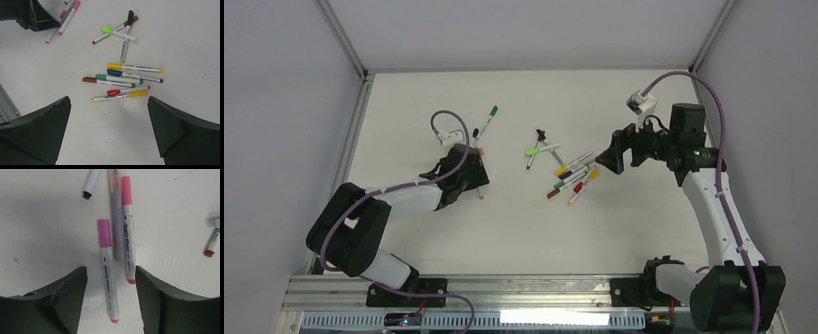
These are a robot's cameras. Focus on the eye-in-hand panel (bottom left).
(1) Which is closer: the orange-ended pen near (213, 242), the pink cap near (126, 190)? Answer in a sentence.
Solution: Weighing the orange-ended pen near (213, 242) against the pink cap near (126, 190) for camera distance, the nearer is the pink cap.
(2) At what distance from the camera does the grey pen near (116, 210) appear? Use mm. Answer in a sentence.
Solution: Relative to the camera, the grey pen near (116, 210) sits at a depth of 147mm.
